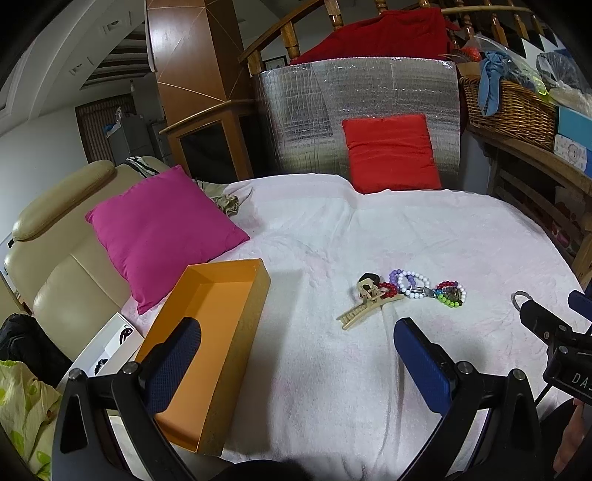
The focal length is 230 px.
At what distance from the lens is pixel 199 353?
364 millimetres

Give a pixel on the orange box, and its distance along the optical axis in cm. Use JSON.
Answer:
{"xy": [237, 333], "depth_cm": 32.3}

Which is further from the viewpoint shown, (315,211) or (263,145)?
(263,145)

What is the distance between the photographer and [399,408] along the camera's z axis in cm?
22.9

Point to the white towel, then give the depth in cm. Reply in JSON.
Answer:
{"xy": [407, 229], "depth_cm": 53.5}

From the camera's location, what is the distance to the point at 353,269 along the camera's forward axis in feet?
1.516

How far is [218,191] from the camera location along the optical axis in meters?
0.880

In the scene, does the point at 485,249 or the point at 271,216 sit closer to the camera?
the point at 485,249

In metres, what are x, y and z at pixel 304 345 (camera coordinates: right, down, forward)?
(0.016, 0.147, 0.344)

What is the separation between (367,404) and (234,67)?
1344 millimetres

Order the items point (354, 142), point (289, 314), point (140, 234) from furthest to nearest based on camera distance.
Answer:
point (354, 142)
point (140, 234)
point (289, 314)

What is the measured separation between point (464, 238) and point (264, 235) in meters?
0.570

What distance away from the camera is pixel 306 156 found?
111.3 cm

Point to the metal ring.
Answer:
(518,298)

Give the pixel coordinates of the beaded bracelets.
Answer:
(426, 289)

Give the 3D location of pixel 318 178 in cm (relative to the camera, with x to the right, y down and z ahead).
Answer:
(8.5, -27.8, 80.2)

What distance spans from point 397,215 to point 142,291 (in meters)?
0.729

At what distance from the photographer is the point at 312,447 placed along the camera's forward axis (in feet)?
0.718

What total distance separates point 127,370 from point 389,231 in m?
0.586

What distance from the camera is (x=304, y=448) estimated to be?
0.219m

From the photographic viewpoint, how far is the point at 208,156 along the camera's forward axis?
0.997 metres
